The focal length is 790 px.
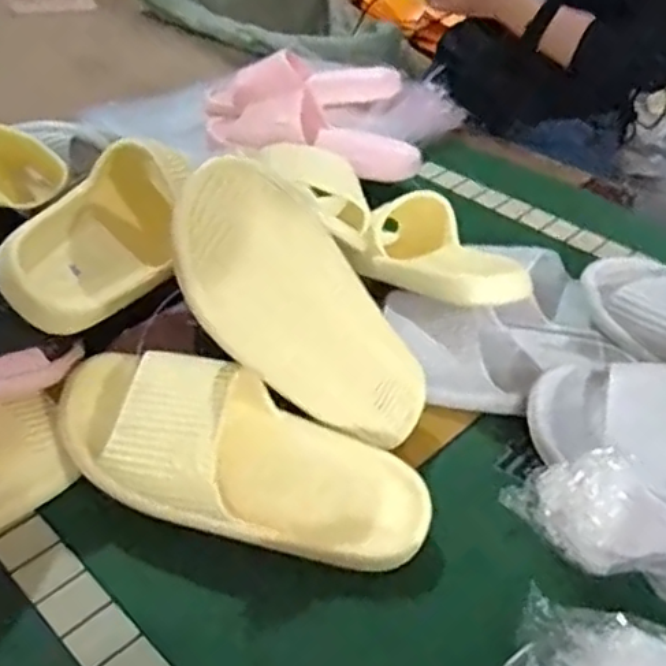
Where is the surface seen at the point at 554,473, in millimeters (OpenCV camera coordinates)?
(150, 96, 560)

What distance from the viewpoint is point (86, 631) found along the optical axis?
1.576 ft

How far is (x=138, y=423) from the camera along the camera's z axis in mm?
526

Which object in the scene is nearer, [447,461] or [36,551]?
[36,551]

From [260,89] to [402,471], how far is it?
630 mm

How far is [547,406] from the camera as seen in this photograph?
63.1 cm

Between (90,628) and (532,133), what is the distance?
981 millimetres

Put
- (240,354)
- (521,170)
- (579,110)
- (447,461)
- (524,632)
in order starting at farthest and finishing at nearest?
(579,110), (521,170), (447,461), (240,354), (524,632)

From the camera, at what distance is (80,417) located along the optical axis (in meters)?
0.543

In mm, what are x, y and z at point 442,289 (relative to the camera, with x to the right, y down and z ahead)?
(90, -36, 670)

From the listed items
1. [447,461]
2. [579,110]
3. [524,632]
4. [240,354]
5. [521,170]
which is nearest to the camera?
[524,632]

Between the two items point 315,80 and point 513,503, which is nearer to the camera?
point 513,503

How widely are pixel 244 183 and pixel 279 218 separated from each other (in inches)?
1.40

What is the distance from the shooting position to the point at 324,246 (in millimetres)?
531

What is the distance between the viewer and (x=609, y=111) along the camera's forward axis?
4.023 ft

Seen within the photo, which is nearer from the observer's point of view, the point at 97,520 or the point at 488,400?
the point at 97,520

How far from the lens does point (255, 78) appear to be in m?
1.012

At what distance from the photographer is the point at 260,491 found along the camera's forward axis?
539 mm

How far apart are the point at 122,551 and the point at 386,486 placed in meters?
0.183

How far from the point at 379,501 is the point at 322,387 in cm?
9.9

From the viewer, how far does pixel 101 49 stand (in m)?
1.355

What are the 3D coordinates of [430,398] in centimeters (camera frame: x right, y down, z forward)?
(7.8, 5.3, 65.5)

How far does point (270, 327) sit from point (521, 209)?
50.0cm
